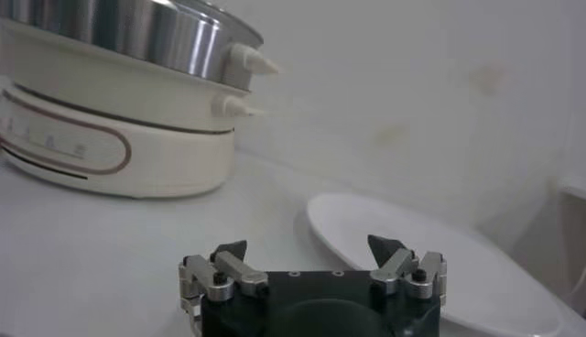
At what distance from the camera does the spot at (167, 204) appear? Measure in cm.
35.9cm
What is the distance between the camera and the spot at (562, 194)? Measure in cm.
67.7cm
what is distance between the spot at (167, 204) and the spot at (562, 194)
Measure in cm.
82.3cm
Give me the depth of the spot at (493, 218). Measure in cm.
71.1cm
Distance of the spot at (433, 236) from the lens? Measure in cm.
50.0cm
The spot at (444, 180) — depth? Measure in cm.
70.6cm
